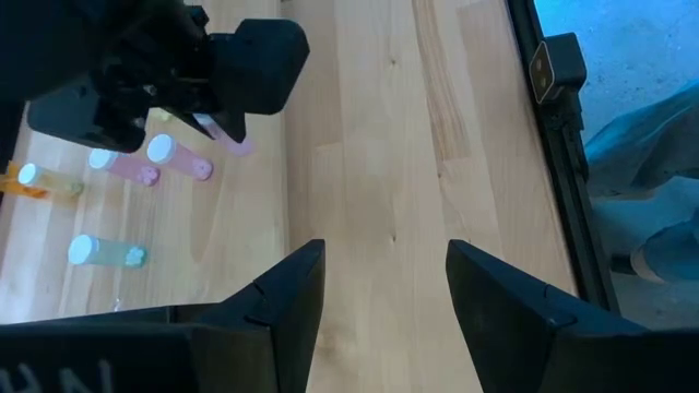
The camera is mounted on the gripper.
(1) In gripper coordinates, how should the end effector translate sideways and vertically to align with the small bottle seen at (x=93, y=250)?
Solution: 9.4 inches to the left and 3.6 inches down.
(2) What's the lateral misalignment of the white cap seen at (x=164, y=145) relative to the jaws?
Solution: 7.1 inches to the left.
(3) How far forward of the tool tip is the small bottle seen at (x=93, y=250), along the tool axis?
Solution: Roughly 6.9 inches.
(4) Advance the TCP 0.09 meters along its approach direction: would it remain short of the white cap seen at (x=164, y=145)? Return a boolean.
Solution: True
